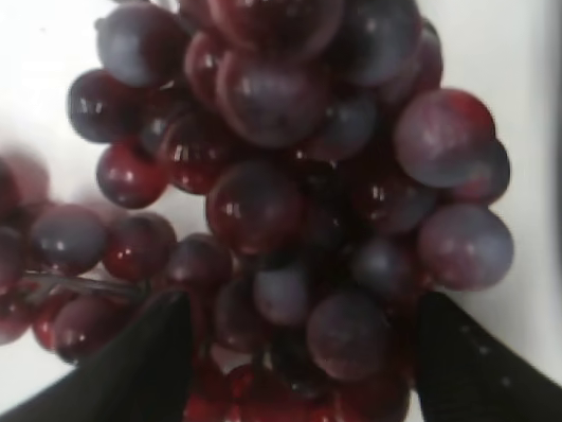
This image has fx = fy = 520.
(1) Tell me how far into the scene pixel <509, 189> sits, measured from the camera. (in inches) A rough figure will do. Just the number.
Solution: 6
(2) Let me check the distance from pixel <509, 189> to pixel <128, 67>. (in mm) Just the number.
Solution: 109
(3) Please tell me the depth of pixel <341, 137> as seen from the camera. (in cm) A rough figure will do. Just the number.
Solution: 10
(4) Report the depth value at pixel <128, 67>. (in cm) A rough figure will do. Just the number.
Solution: 11
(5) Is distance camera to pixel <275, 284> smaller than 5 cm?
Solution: no
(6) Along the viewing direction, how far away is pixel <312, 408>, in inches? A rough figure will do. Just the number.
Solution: 5
